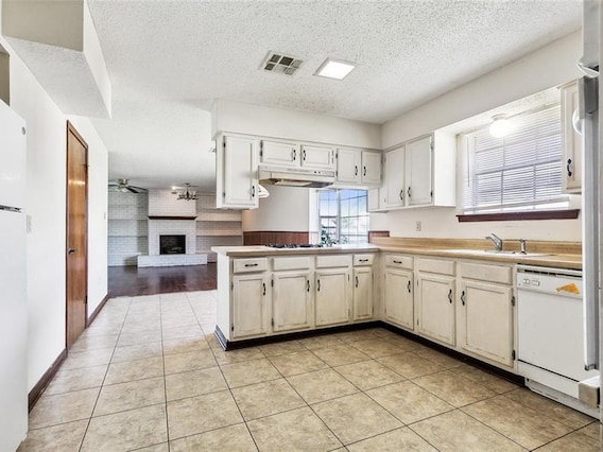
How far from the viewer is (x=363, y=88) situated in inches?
127

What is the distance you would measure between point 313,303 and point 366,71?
2302 millimetres

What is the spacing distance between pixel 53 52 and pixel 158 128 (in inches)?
100

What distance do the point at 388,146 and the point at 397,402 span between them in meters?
3.05

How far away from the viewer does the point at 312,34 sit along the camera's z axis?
2.30 meters

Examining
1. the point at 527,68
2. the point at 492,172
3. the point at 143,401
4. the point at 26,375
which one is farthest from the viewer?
the point at 492,172

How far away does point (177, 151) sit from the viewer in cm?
560

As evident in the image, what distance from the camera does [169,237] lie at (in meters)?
10.5

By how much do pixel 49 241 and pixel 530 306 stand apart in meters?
3.66

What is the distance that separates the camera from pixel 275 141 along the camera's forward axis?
12.0 ft

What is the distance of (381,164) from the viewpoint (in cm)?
426

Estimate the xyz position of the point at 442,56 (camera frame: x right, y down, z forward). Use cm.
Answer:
(114, -138, 264)

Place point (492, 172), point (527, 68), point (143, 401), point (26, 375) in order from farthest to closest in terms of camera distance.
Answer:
point (492, 172) → point (527, 68) → point (143, 401) → point (26, 375)

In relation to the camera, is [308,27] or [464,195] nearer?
[308,27]

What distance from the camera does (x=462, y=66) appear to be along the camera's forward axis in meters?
2.80

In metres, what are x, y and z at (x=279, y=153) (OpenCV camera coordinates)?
(-0.25, -0.83, 3.66)

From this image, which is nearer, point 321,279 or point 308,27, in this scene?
point 308,27

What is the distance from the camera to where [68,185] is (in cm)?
302

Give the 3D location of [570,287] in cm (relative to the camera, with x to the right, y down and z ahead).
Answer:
(168, 38, 205)

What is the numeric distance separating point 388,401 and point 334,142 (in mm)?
2891

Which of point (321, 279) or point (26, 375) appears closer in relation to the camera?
point (26, 375)

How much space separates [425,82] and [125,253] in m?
10.1

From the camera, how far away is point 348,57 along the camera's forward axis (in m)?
2.64
